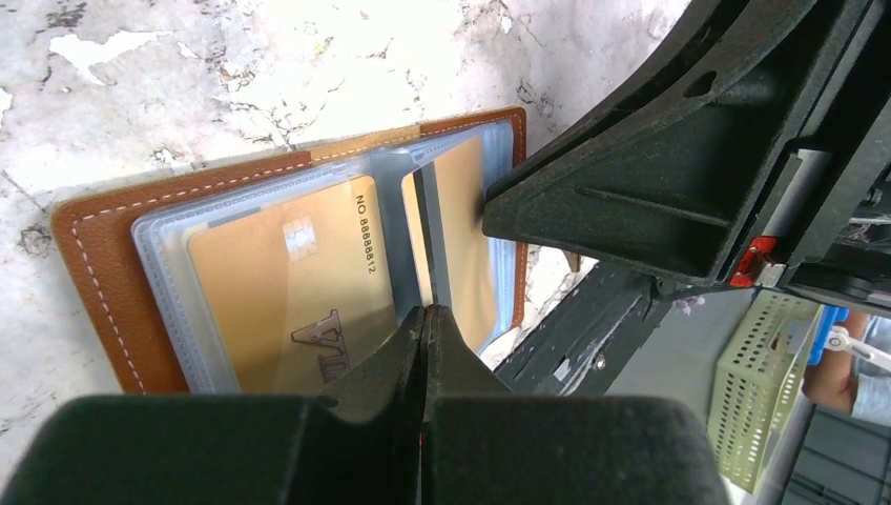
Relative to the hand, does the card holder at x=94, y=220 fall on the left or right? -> Left.
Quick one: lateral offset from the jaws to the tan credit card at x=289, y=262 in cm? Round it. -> 3cm to the left.
